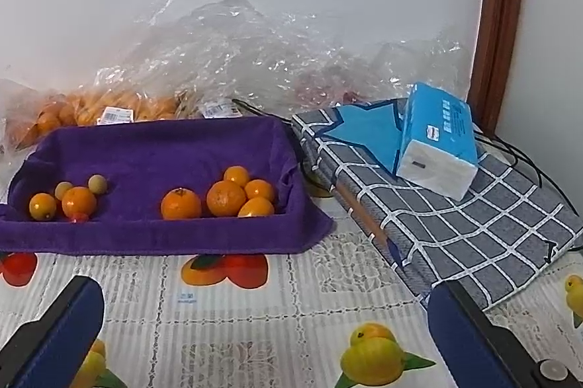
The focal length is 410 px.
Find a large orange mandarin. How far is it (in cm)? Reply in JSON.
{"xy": [226, 197], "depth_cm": 42.1}
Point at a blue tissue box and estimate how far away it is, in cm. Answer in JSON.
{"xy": [436, 158], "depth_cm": 42.1}
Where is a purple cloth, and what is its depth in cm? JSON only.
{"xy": [145, 158], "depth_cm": 53.4}
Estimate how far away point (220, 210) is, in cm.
42.2
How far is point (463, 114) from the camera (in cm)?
48.2
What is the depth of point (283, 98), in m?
0.594
